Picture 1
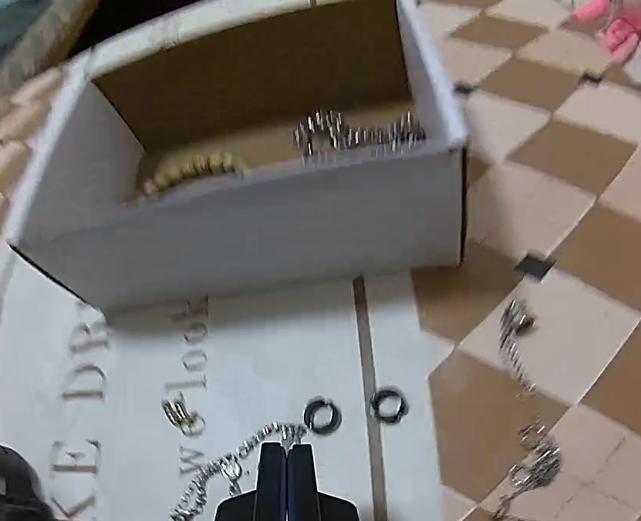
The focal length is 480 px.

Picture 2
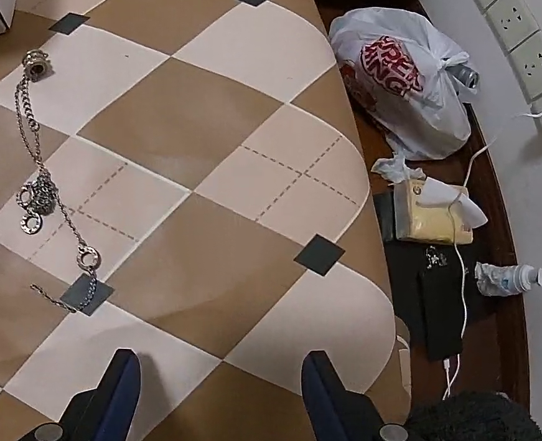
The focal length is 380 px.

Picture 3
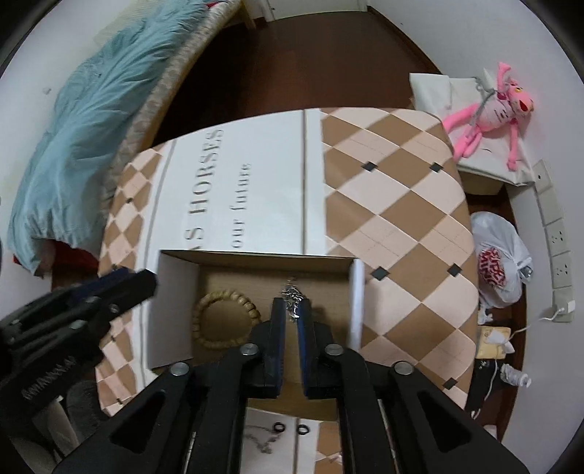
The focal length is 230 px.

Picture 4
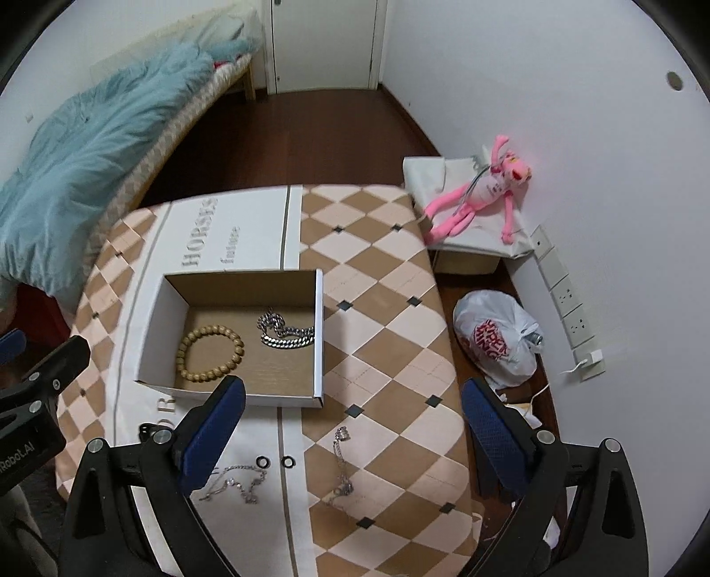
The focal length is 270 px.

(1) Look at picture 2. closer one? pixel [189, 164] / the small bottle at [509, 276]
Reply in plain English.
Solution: Pixel [189, 164] is nearer.
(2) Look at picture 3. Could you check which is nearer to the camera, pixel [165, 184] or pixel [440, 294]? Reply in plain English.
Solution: Going with pixel [440, 294].
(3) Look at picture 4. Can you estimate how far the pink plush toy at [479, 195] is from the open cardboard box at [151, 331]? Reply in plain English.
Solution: Roughly 0.850 m.
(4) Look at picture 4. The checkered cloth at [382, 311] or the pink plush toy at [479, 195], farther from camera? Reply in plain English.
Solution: Probably the pink plush toy.
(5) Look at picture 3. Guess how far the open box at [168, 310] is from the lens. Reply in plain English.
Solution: Maybe 0.195 m.
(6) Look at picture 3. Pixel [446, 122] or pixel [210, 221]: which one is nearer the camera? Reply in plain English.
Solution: Pixel [210, 221] is in front.
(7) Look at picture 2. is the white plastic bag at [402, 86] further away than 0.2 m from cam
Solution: yep
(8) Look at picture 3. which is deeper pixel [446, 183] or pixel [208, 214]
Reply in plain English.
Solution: That's pixel [208, 214].
